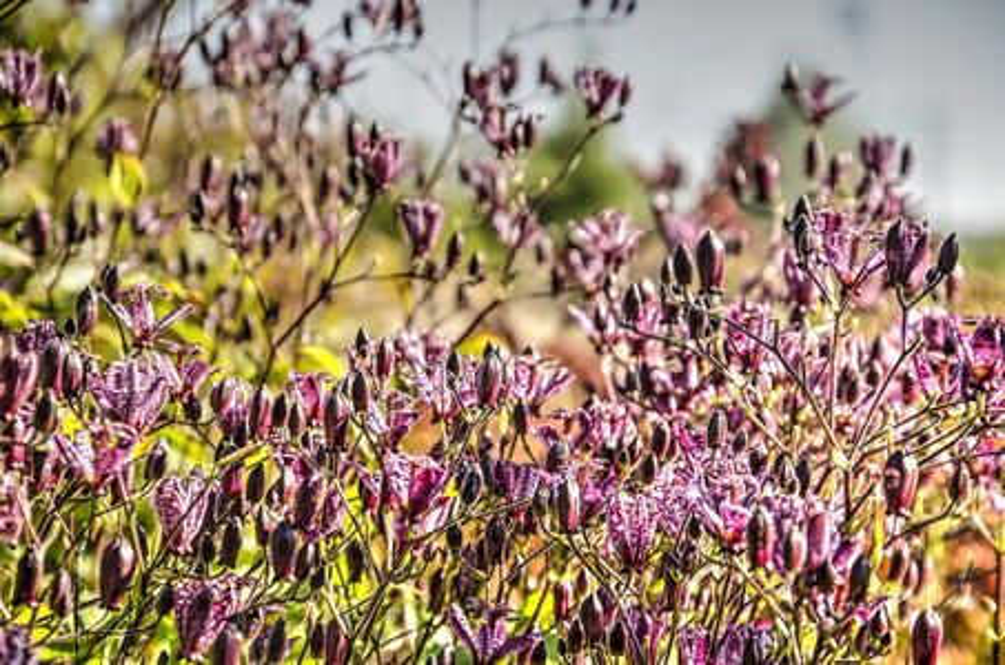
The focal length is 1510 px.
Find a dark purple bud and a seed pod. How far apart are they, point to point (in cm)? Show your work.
Dark purple bud: pixel (817, 535), depth ≈ 38.8 cm
Seed pod: pixel (116, 573), depth ≈ 41.3 cm
Offset across the image ≈ 18.7 cm
Depth offset = 41.3 − 38.8 = 2.5 cm
Total distance = √(offset across the image² + depth offset²) = √(18.7² + 2.5²) = 18.9 cm
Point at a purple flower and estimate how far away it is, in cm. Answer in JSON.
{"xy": [145, 313], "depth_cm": 48.1}
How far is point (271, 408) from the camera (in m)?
0.469
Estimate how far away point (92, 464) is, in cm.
41.8
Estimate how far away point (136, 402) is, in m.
0.434
